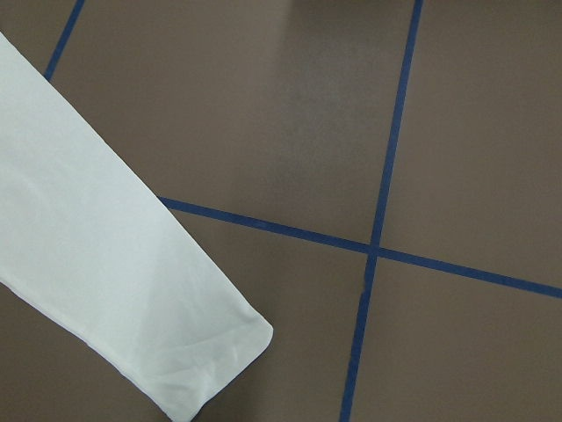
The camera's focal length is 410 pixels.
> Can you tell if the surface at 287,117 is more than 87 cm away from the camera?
Nope
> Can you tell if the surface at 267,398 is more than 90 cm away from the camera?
Nope
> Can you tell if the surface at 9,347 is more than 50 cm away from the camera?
Nope
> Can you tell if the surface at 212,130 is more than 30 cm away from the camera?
Yep
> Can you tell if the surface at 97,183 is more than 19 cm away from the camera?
Yep
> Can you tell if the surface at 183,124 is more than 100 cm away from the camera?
Nope
